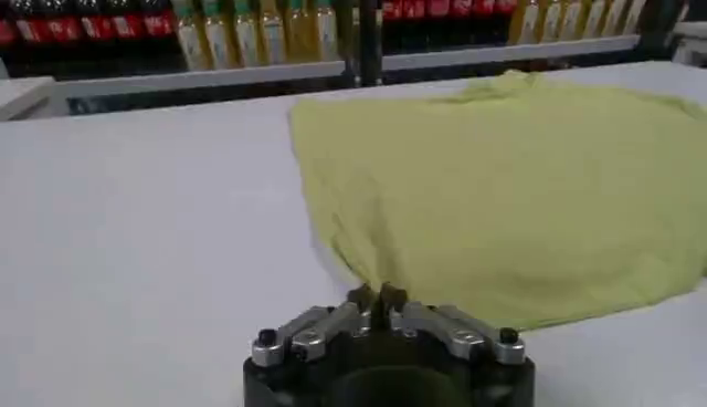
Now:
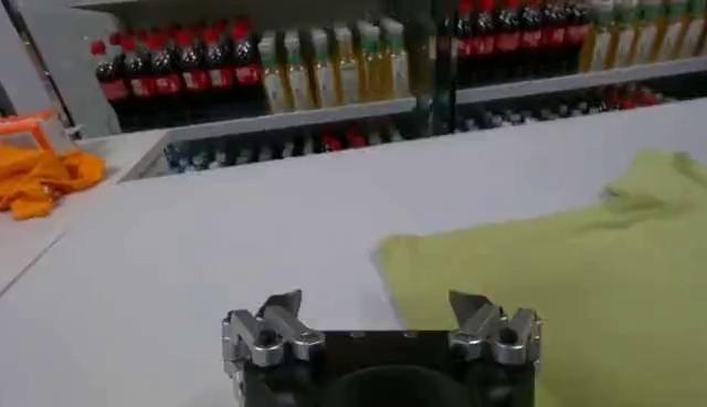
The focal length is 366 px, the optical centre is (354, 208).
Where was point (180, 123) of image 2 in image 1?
[84, 77]
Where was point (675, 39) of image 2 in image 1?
[599, 17]
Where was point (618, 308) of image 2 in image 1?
[433, 246]
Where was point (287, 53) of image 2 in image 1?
[204, 5]
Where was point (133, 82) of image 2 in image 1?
[19, 24]
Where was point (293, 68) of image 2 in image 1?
[210, 21]
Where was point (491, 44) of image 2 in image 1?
[420, 8]
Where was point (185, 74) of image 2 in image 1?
[83, 19]
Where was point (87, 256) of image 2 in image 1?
out of view
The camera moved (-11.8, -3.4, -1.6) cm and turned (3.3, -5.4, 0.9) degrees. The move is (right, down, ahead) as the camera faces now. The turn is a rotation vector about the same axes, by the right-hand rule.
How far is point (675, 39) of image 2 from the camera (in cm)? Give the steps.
Match in image 1: (599, 17)
Lens distortion: small
With the camera's turn undone = (599, 17) rotated by (-3.3, 5.4, -0.9) degrees = (641, 27)
Parallax in x = 641 - 675 = -34 px
Pixels from centre = 641 - 354 = 287 px
Depth = (focal length · move right - pixels from centre · move ahead) / parallax = (366 · (-11.8) - 287 · (-1.6)) / (-34) = (-4318.8 - (-459.2)) / (-34) = -3859.6 / (-34) = 113.5 cm
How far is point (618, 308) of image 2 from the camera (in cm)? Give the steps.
Match in image 1: (433, 246)
Lens distortion: small
With the camera's turn undone = (433, 246) rotated by (-3.3, 5.4, -0.9) degrees = (472, 267)
Parallax in x = 472 - 618 = -146 px
Pixels from centre = 472 - 354 = 118 px
Depth = (focal length · move right - pixels from centre · move ahead) / parallax = (366 · (-11.8) - 118 · (-1.6)) / (-146) = (-4318.8 - (-188.8)) / (-146) = -4130 / (-146) = 28.3 cm
